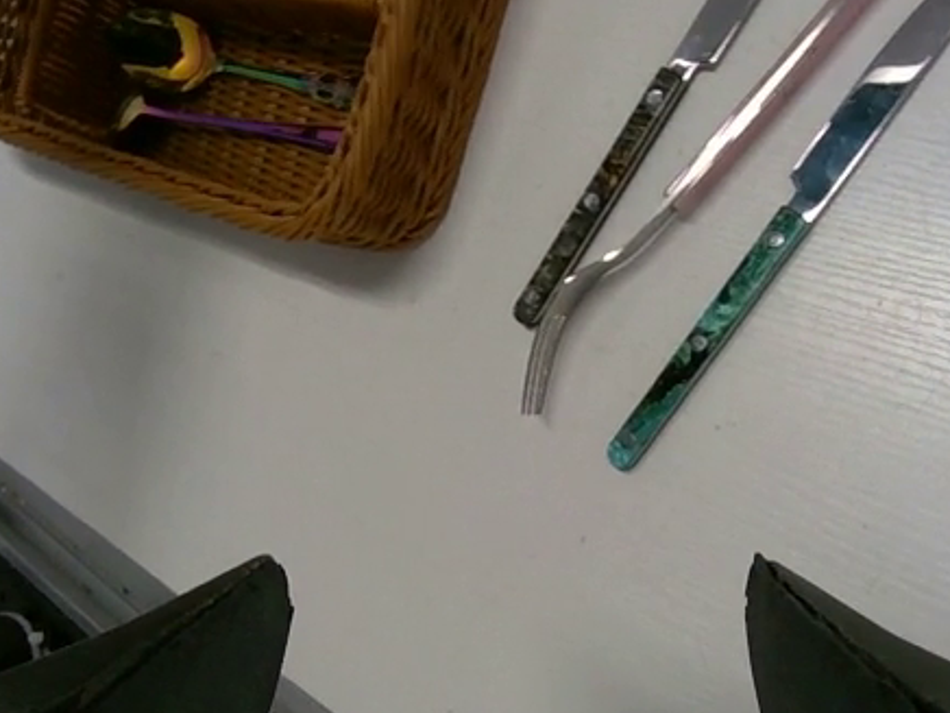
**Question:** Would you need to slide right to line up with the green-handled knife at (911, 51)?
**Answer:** Yep

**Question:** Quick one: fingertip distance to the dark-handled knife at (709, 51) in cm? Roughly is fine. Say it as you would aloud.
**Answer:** Twenty-seven centimetres

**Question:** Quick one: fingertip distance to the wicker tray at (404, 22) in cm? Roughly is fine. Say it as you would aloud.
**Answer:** Twenty-seven centimetres

